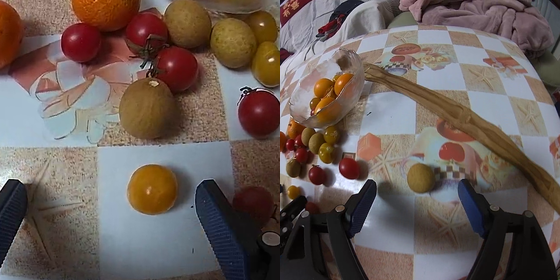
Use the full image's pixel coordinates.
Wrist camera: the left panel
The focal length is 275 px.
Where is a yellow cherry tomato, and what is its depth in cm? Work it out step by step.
Position in the image: (151, 189)
Endpoints: (126, 189), (178, 189)
Span in the image = 178 - 126 = 52 px
Real span: about 2.1 cm
Distance from the camera = focal length * real span / span in the image = 275 * 2.1 / 52 = 11.1 cm
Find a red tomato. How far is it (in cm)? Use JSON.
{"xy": [255, 202], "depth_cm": 10.4}
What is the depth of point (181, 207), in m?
0.12
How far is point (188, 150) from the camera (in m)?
0.13
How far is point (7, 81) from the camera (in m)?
0.14
